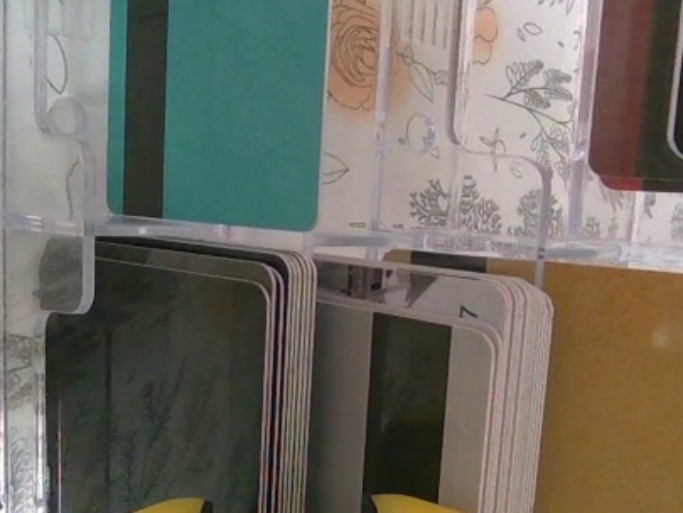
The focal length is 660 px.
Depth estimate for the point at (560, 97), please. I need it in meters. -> 0.227 meters.
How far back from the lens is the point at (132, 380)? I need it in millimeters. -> 106 millimeters.
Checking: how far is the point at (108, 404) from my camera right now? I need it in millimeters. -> 110 millimeters.
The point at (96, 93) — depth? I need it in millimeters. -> 124 millimeters.
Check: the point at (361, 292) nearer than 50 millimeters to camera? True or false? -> False.
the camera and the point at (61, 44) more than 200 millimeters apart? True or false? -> False.
